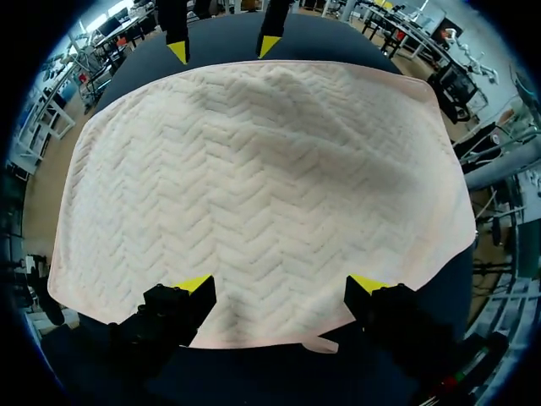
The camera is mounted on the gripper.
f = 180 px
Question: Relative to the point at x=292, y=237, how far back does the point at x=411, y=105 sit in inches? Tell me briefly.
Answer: 2.5 inches, approximately.

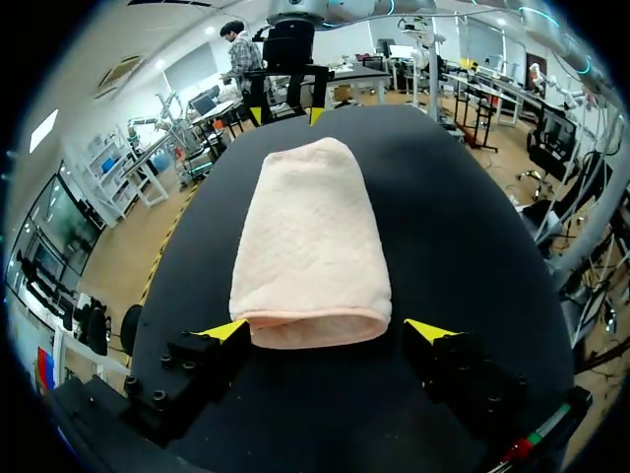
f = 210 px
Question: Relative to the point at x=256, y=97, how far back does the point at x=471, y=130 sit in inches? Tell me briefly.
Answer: 55.8 inches, approximately.

